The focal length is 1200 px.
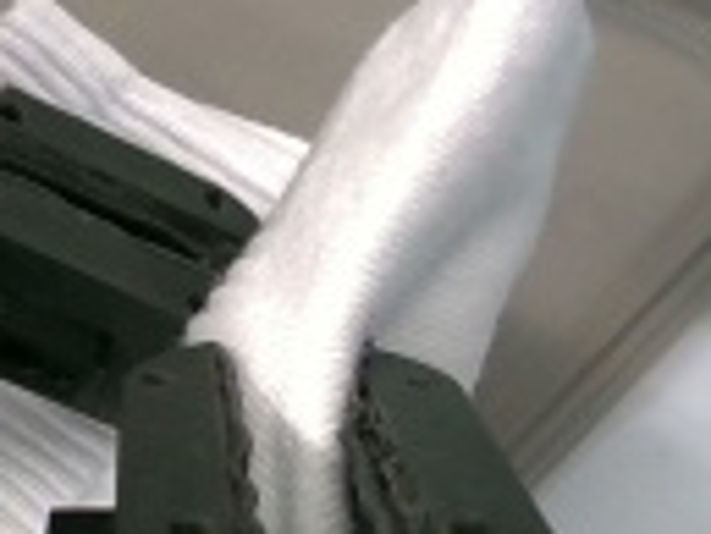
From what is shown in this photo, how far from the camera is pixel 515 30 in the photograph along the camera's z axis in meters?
0.104

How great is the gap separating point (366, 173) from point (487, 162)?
10 mm

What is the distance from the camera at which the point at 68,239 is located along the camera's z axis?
0.130m

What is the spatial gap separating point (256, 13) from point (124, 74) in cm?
2.8

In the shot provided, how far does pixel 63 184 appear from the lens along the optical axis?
0.450 feet

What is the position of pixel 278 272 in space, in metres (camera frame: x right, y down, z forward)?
(-0.007, 0.001, 0.110)

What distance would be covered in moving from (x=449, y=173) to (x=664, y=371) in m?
0.074

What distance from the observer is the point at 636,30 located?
0.659ft

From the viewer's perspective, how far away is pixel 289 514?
9.3 cm

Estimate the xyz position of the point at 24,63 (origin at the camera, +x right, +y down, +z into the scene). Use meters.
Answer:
(-0.059, -0.036, 0.209)

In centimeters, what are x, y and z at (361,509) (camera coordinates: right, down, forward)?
(0.0, 1.8, 9.1)

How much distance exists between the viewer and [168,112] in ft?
0.662

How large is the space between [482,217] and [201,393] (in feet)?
0.108

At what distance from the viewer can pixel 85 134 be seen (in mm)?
141

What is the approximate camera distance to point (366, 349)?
10.2 centimetres

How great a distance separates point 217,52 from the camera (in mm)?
218
